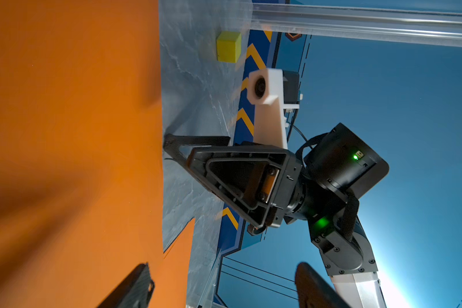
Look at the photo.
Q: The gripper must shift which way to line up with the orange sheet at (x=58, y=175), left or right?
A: left
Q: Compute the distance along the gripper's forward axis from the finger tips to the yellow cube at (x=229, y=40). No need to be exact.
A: 25 centimetres
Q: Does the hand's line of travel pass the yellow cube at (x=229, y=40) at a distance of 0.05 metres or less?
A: no
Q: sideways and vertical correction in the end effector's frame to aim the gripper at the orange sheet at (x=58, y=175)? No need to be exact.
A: left 9 centimetres, then up 4 centimetres
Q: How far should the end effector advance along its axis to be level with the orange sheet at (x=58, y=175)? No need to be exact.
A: 3 centimetres
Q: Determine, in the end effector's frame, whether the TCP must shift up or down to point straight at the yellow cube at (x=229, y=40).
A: up
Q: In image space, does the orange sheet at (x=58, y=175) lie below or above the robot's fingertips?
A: above
